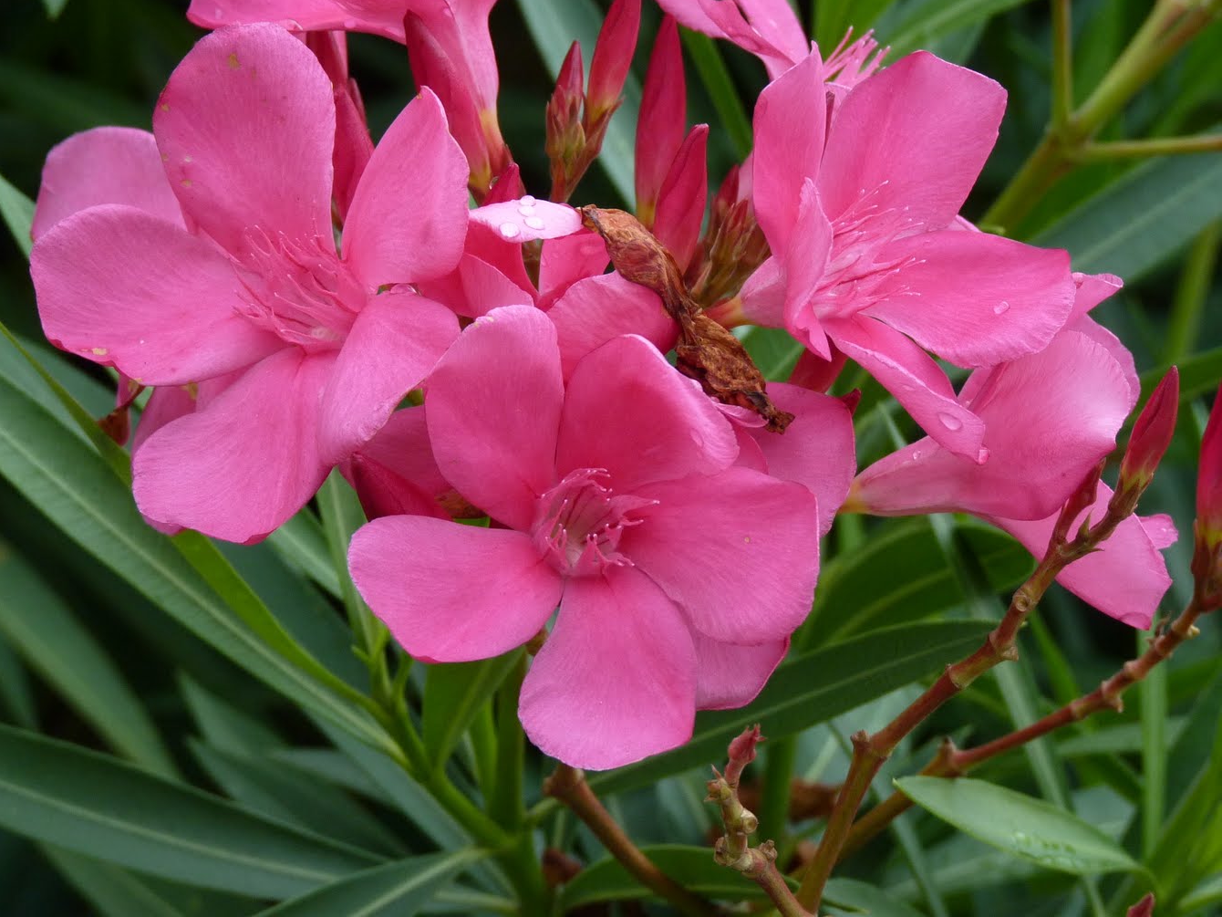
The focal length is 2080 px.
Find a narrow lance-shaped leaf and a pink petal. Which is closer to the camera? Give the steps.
Narrow lance-shaped leaf: pixel (86, 498), depth ≈ 23.0 cm
Pink petal: pixel (1020, 437), depth ≈ 18.6 cm
Comparison: 18.6 < 23.0
Answer: pink petal
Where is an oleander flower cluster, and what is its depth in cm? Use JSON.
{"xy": [565, 317], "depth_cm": 18.0}
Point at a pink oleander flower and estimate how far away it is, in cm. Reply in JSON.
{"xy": [255, 279], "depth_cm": 19.8}
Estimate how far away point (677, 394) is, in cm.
17.3
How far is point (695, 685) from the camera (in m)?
0.18
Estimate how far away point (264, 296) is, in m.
0.20
